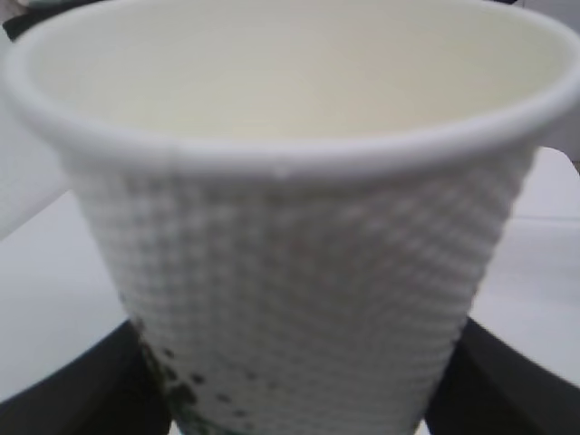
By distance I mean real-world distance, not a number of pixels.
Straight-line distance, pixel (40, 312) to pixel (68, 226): 0.13 m.
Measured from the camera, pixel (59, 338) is 0.33 m away.
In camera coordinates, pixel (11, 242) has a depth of 0.45 m.
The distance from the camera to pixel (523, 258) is 0.36 m.
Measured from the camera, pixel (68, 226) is 0.47 m away.
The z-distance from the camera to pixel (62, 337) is 0.33 m.
